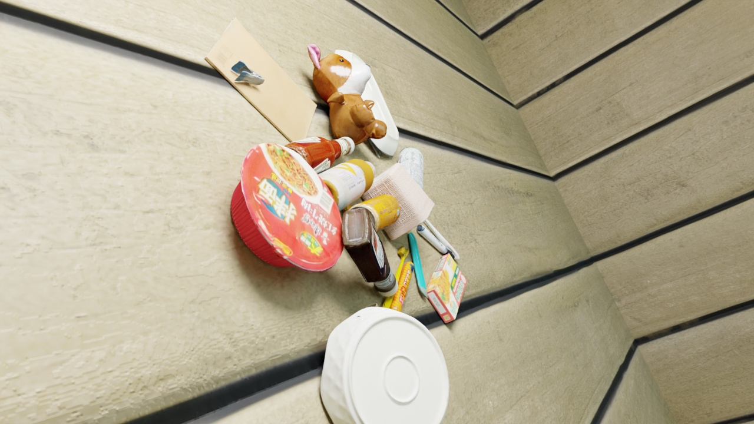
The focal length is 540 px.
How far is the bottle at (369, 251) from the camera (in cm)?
84.1
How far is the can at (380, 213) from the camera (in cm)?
93.0
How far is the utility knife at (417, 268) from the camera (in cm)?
107.1
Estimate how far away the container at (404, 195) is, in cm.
103.8
